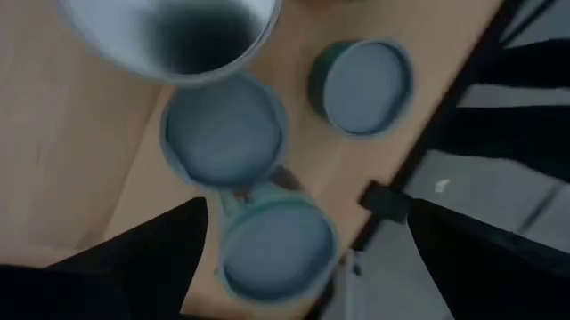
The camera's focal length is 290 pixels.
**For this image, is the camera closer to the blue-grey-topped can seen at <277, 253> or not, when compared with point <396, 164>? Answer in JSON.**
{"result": true}

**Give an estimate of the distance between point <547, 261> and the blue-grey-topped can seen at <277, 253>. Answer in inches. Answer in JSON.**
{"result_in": 5}

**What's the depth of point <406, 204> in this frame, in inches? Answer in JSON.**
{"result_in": 11}

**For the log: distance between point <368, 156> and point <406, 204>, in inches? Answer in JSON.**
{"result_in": 3}

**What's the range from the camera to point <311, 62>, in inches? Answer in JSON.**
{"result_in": 8}

